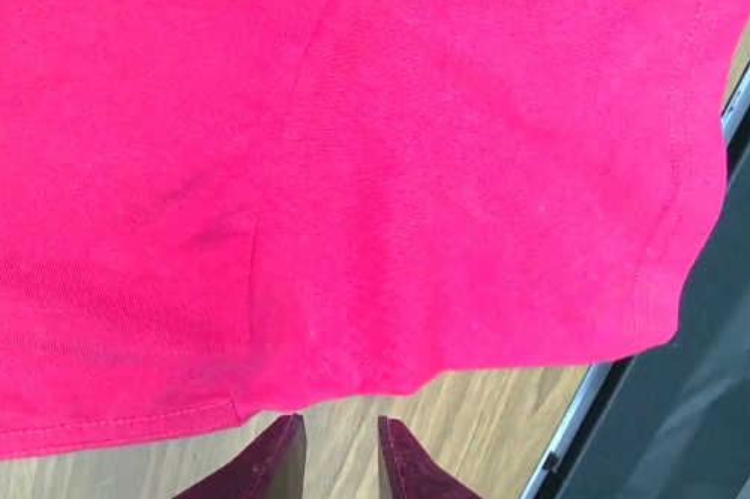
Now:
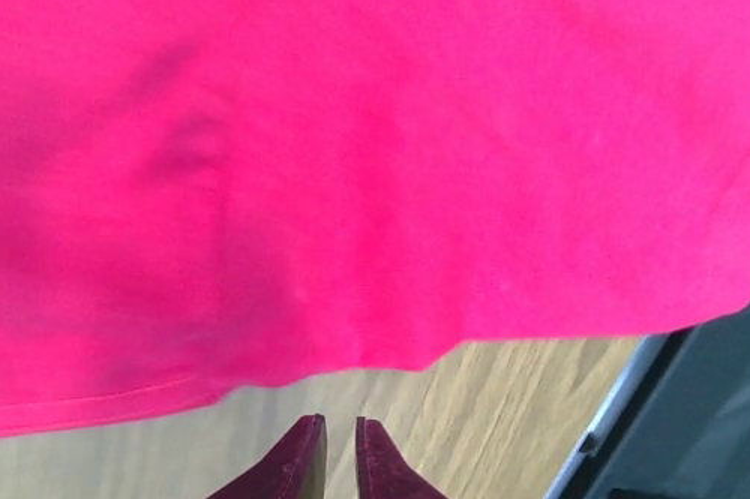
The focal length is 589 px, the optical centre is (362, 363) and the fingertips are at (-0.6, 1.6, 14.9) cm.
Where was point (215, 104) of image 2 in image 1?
[249, 192]
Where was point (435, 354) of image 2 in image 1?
[420, 381]
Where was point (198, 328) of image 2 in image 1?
[231, 362]
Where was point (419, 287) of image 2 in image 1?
[406, 327]
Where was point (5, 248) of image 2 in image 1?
[86, 299]
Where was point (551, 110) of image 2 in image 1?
[505, 189]
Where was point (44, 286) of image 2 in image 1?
[114, 328]
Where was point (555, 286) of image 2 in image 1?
[515, 325]
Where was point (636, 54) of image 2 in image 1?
[567, 147]
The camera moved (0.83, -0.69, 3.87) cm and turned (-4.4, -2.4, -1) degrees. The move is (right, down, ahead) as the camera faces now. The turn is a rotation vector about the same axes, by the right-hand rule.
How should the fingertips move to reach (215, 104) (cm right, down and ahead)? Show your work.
In image 1: (249, 192)
Lens distortion: small
Without the rotation = (249, 192) rotated by (4.4, 2.4, 1) degrees = (275, 141)
Shift in x = 275 - 215 = 60 px
Pixels from centre = 275 - 362 = -87 px
Depth = (focal length * move right - pixels from centre * move ahead) / shift = (589 * 0.83 - (-87) * 3.87) / 60 = (488.87 - (-336.69)) / 60 = 825.56 / 60 = 13.8 cm
Right of the camera = (x - centre x) * depth / focal length = (215 - 362) * 13.8 / 589 = -3.4 cm
Down from the camera = (y - centre y) * depth / focal length = (104 - 363) * 13.8 / 589 = -6.1 cm
From the fingertips = (right, down, depth) - fingertips = (-3.4, -6.1, 13.8) - (-0.6, 1.6, 14.9) = (-2.8, -7.7, -1.1) cm
Would closing now pinch that exact spot? no
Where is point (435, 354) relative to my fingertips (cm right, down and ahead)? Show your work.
In image 1: (420, 381)
Lens distortion: small
Without the rotation = (420, 381) rotated by (4.4, 2.4, 1) degrees = (445, 337)
Shift in y = 337 - 354 = -17 px
Pixels from centre = 337 - 363 = -26 px
Depth = (focal length * move down - pixels from centre * move ahead) / shift = (589 * (-0.69) - (-26) * 3.87) / (-17) = (-406.41 - (-100.62)) / (-17) = -305.79 / (-17) = 18.0 cm
Right of the camera = (x - centre x) * depth / focal length = (435 - 362) * 18.0 / 589 = 2.2 cm
Down from the camera = (y - centre y) * depth / focal length = (354 - 363) * 18.0 / 589 = -0.3 cm
From the fingertips = (right, down, depth) - fingertips = (2.2, -0.3, 18.0) - (-0.6, 1.6, 14.9) = (2.8, -1.9, 3.1) cm
Would closing now pinch that exact spot? no
